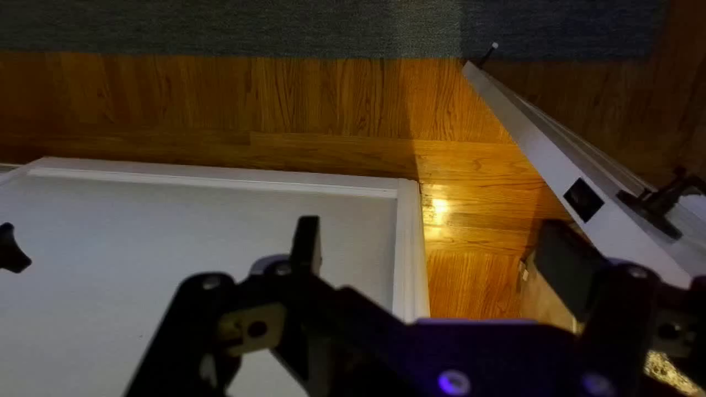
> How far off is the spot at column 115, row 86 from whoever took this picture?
I'd estimate 140.3 cm.
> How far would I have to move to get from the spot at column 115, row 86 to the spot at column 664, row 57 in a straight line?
The distance is about 173.2 cm.
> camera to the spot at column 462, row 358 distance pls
7.7 cm, roughly.
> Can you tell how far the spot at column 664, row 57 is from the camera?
It's about 116.0 cm away.
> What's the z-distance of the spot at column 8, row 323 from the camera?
Roughly 78.6 cm from the viewpoint.
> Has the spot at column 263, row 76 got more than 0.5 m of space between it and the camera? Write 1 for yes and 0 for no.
1
